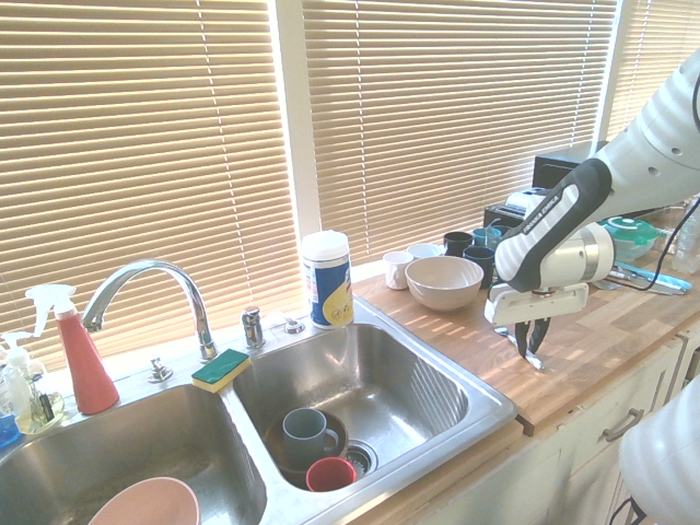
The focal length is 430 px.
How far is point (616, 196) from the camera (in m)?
0.502
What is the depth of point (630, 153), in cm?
48.4
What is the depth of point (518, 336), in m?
0.862
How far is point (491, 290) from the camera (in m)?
0.801
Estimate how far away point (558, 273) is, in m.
0.648
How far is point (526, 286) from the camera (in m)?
0.652
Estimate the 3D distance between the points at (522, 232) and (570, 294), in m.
0.278
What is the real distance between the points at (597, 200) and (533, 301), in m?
0.342
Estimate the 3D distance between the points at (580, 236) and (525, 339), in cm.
28.2
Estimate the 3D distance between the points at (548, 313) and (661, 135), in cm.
45.2
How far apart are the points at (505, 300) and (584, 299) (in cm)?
16.6
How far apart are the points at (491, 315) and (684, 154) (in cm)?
43.1
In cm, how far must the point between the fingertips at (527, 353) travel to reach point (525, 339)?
5.2
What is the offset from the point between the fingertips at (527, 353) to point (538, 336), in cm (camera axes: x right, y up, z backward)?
0.9, 4.1, 3.0
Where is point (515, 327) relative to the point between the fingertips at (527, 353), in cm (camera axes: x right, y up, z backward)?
-3.6, 5.9, 3.0
